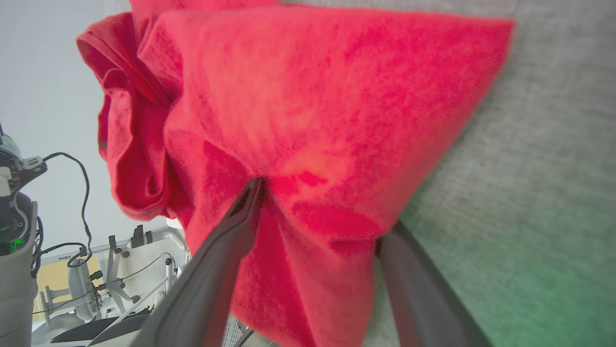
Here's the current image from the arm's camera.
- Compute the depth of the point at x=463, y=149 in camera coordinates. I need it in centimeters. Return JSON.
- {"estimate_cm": 6.1}
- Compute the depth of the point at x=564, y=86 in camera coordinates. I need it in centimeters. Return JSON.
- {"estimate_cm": 4.6}
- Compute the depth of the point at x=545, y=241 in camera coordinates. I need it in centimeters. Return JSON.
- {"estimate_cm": 5.2}
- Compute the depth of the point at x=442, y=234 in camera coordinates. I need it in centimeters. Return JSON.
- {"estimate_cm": 6.8}
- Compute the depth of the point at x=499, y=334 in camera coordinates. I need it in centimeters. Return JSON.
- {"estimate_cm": 6.2}
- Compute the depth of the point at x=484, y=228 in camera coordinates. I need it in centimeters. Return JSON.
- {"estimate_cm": 6.0}
